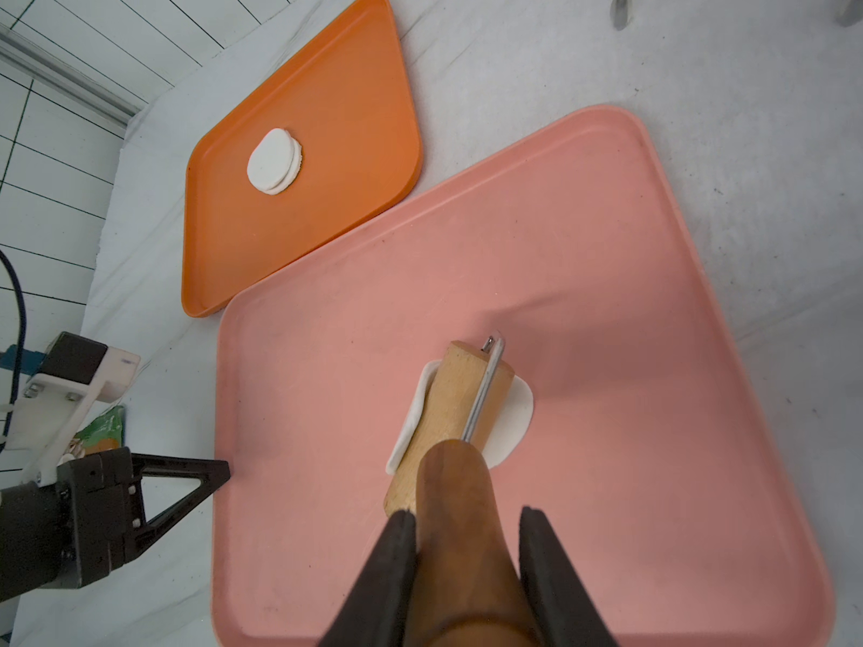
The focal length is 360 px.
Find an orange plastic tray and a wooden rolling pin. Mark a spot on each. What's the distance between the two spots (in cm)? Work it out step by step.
Orange plastic tray: at (337, 95), depth: about 33.5 cm
Wooden rolling pin: at (459, 373), depth: about 17.2 cm
Difference in the image plane: about 24.9 cm
Depth difference = 33.5 - 17.2 = 16.3 cm
Distance = sqrt(difference in the image plane^2 + depth difference^2) = sqrt(24.9^2 + 16.3^2) = 29.8 cm
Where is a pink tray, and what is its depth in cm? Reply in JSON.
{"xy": [546, 248], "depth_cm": 22.0}
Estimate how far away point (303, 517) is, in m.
0.258
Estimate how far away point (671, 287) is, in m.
0.184
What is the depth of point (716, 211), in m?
0.185
